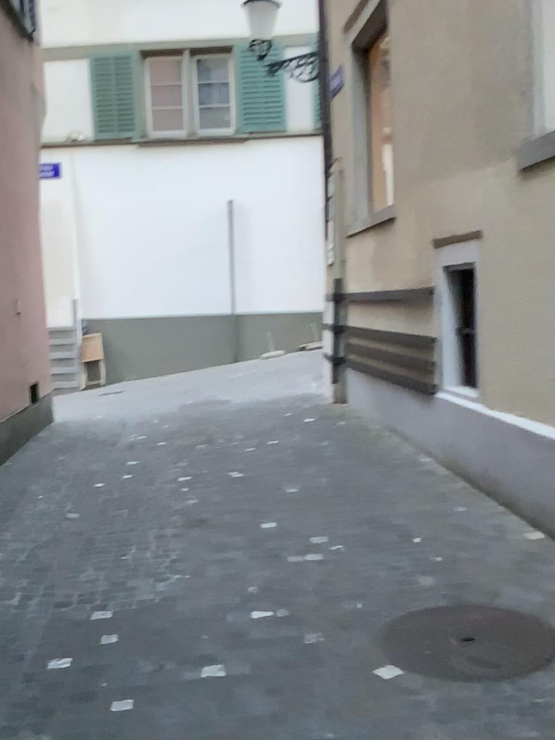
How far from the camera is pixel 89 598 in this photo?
13.3 feet

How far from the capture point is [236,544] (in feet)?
15.6

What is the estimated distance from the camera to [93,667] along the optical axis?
3.32 metres

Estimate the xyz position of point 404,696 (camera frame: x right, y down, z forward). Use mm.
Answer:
(430, 1109, 2961)

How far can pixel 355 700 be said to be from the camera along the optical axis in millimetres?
2956

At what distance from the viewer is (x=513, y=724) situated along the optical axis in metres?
2.73

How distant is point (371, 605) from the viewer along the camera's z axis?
12.4 feet

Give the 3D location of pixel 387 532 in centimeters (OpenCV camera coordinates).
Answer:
(61, 90, 481)

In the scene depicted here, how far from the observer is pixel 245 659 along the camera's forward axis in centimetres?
332

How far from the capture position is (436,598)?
12.5ft

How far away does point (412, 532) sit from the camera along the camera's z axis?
4.79 meters
